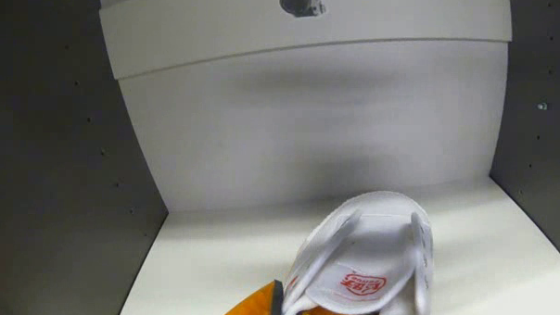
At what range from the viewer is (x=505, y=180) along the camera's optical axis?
0.24 metres

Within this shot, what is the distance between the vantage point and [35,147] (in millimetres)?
137

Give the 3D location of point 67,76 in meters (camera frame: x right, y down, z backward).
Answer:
(-0.148, -0.064, -0.165)

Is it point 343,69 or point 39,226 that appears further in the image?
point 343,69

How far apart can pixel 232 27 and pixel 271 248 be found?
20.3cm

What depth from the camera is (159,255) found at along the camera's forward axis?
247 millimetres

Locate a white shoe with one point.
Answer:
(368, 268)

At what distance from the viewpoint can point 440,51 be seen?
0.20 m

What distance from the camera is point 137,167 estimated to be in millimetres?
254

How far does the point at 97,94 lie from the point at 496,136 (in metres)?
0.36

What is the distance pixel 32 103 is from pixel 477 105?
0.34 m

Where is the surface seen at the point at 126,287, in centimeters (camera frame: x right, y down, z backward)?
(-12.4, 11.9, -20.0)

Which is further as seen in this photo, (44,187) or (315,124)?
(315,124)

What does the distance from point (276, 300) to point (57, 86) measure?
0.646 feet

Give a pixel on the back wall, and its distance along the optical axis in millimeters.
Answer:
(317, 119), 240 millimeters

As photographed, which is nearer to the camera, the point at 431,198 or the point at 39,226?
the point at 39,226

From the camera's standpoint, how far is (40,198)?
136 millimetres

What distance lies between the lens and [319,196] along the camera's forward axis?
28.2cm

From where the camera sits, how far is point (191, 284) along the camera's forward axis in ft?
0.70
